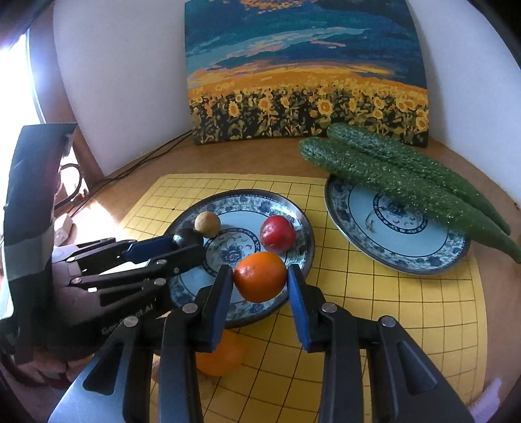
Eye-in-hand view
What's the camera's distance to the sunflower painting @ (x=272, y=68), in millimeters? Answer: 290 millimeters
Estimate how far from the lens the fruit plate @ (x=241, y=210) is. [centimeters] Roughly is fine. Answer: 21 centimeters
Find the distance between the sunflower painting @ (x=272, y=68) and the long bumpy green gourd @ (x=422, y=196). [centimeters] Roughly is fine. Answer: 32 centimeters
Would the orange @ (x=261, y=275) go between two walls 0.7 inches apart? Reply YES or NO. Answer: NO
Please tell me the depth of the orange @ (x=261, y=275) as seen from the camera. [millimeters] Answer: 113 millimeters
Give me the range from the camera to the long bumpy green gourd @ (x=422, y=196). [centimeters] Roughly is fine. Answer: 13 centimeters
